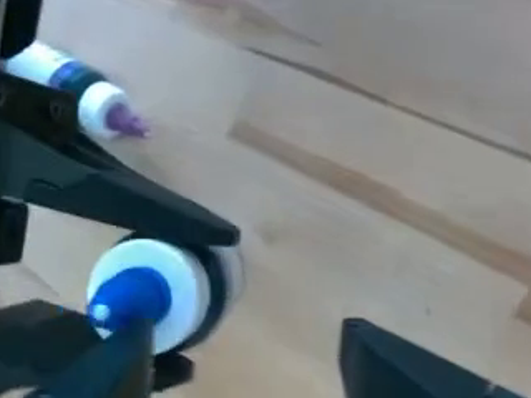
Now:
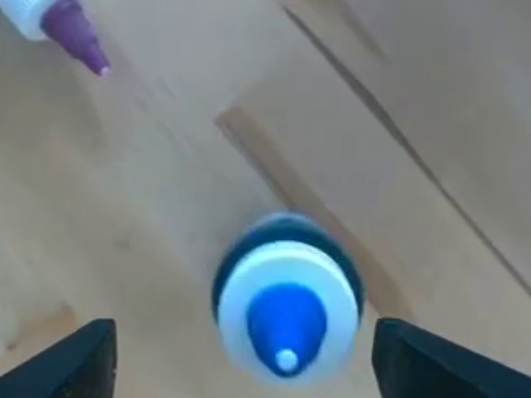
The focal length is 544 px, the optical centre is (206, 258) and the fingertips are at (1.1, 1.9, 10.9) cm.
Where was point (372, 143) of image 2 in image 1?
[336, 101]
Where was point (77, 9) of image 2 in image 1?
[121, 106]
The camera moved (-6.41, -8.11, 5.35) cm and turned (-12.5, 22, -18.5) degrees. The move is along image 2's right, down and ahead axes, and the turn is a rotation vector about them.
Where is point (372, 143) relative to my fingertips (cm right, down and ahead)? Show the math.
Match in image 1: (336, 101)
Lens distortion: small
With the camera's turn undone = (336, 101) rotated by (12.5, -22, 18.5) degrees = (194, -10)
Shift in x = 194 - 372 = -178 px
Pixels from centre = 194 - 206 = -12 px
Depth = (focal length * move right - pixels from centre * move ahead) / shift = (544 * (-6.41) - (-12) * 5.35) / (-178) = (-3487.04 - (-64.2)) / (-178) = -3422.84 / (-178) = 19.2 cm
Right of the camera = (x - centre x) * depth / focal length = (372 - 206) * 19.2 / 544 = 5.9 cm
Down from the camera = (y - centre y) * depth / focal length = (143 - 258) * 19.2 / 544 = -4.1 cm
From the fingertips = (right, down, depth) - fingertips = (5.9, -4.1, 19.2) - (1.1, 1.9, 10.9) = (4.8, -6.0, 8.3) cm
If I closed now, would that point be between the fingertips? no
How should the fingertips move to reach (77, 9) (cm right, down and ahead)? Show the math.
Match in image 1: (121, 106)
Lens distortion: small
With the camera's turn undone = (121, 106) rotated by (12.5, -22, 18.5) degrees = (-46, -128)
Shift in y = -128 - 9 = -137 px
Pixels from centre = -128 - 258 = -386 px
Depth = (focal length * move down - pixels from centre * move ahead) / shift = (544 * (-8.11) - (-386) * 5.35) / (-137) = (-4411.84 - (-2065.1)) / (-137) = -2346.74 / (-137) = 17.1 cm
Right of the camera = (x - centre x) * depth / focal length = (77 - 206) * 17.1 / 544 = -4.1 cm
Down from the camera = (y - centre y) * depth / focal length = (9 - 258) * 17.1 / 544 = -7.8 cm
From the fingertips = (right, down, depth) - fingertips = (-4.1, -7.8, 17.1) - (1.1, 1.9, 10.9) = (-5.2, -9.7, 6.2) cm
If I closed now, would that point be between the fingertips? no
